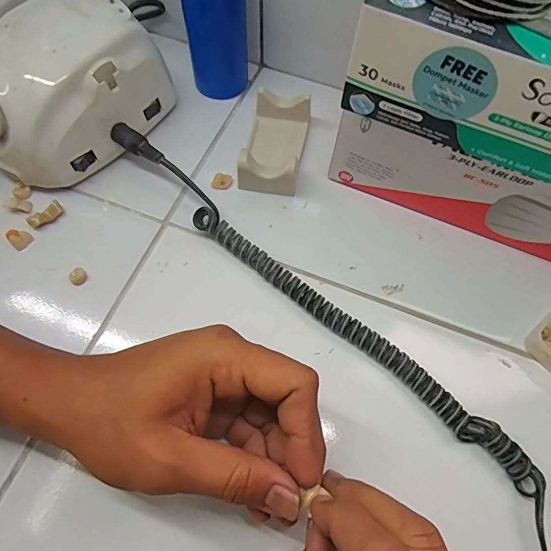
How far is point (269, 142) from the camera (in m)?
0.308
